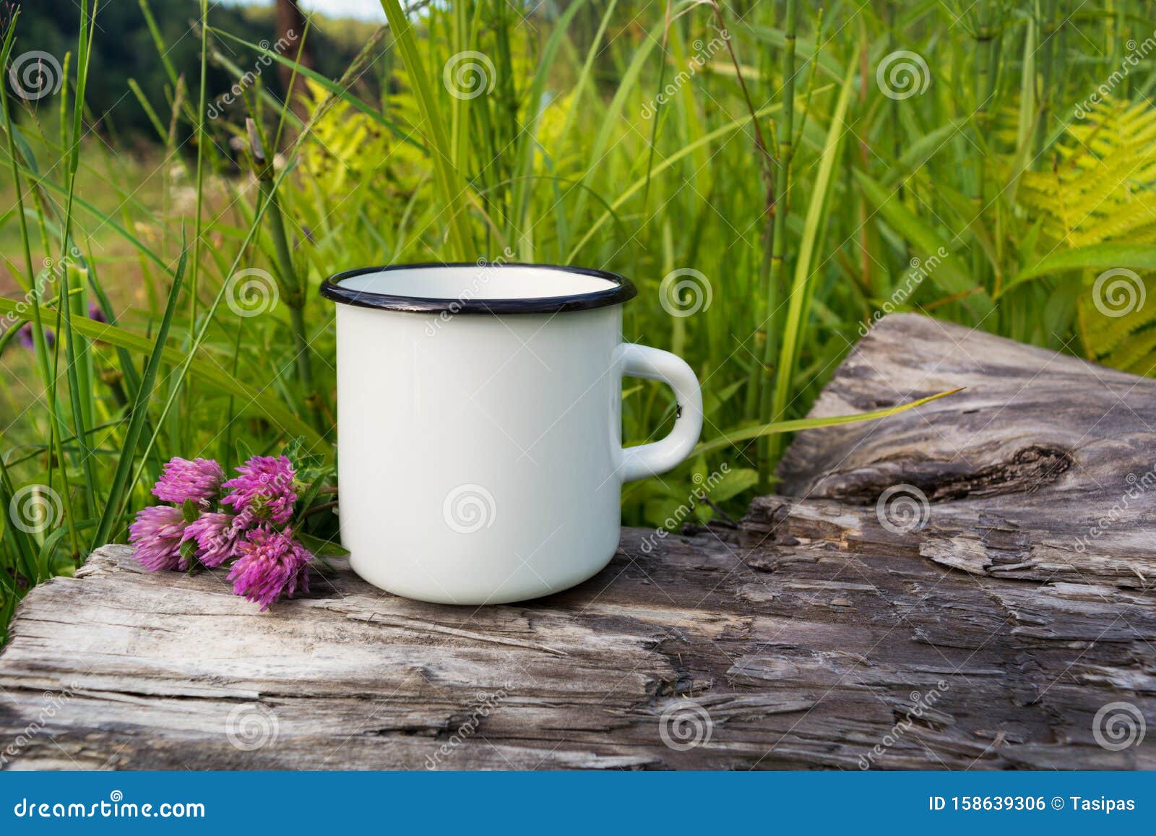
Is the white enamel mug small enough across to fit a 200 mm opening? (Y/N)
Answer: Y
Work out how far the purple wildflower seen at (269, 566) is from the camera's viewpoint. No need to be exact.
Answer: approx. 366 mm
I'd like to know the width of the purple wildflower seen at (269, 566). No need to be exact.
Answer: approx. 23 mm
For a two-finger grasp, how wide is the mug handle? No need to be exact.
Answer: approx. 26 mm
